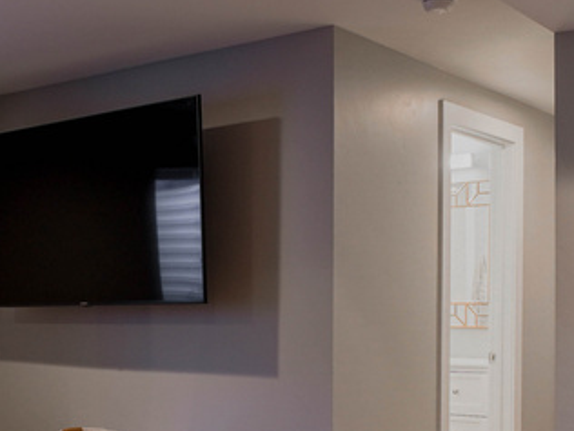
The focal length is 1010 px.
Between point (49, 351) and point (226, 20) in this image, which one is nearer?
point (226, 20)

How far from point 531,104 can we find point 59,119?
2.43 metres

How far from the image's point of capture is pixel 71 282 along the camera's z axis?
454 cm

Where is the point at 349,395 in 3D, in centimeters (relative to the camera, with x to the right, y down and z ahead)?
(25, 72, 396)

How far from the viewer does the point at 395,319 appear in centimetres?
425

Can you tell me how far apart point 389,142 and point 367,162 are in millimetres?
193

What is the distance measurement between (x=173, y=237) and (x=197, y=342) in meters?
0.50

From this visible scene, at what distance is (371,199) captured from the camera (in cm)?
415

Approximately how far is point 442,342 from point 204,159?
1333 millimetres

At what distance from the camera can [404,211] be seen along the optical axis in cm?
434

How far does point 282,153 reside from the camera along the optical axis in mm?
4140

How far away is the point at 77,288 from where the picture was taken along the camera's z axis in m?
4.52

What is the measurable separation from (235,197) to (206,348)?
2.15 ft

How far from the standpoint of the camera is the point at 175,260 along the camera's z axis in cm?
415

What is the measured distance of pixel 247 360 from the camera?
13.6ft

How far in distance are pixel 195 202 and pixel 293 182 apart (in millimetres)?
403

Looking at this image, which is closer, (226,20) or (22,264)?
(226,20)

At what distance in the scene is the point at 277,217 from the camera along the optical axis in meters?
4.13

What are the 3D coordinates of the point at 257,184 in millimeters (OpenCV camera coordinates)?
(-127, -121, 4218)

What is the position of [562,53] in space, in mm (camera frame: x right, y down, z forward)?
(856, -495, 3245)
